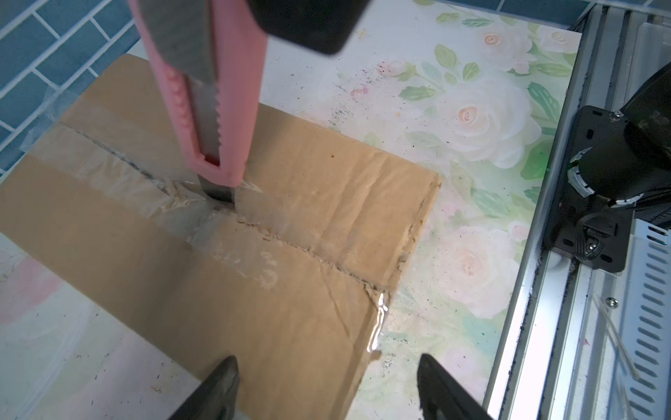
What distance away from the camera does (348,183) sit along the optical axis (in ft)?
0.402

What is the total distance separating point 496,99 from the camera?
13.13 inches

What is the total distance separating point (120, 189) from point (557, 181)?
1.399 feet

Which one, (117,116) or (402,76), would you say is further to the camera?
(402,76)

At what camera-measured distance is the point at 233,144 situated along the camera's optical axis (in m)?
0.079

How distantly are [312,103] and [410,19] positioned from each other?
23.2cm

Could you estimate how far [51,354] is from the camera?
0.274 meters

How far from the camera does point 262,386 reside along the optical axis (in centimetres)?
9.1

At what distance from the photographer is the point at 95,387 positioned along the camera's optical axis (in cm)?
25.8

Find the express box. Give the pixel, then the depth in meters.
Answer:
(145, 261), 0.117 meters

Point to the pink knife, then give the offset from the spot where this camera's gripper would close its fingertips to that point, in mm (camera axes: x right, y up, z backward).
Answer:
[241, 109], offset (-23, 82, 30)

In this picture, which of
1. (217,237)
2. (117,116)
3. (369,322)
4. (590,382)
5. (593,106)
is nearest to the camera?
(369,322)

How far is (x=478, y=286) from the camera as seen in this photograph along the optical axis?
25.7 cm

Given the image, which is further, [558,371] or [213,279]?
[558,371]

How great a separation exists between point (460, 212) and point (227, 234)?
271 millimetres

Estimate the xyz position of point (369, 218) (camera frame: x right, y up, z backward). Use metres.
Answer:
(0.021, 0.005, -0.114)

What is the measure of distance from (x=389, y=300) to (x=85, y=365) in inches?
14.33

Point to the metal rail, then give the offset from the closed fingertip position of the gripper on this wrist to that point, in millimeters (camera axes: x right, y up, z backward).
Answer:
[544, 291], offset (234, -10, -157)

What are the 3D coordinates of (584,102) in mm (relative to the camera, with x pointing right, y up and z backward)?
(351, 163, -321)

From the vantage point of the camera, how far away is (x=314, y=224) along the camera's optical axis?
11.7 cm
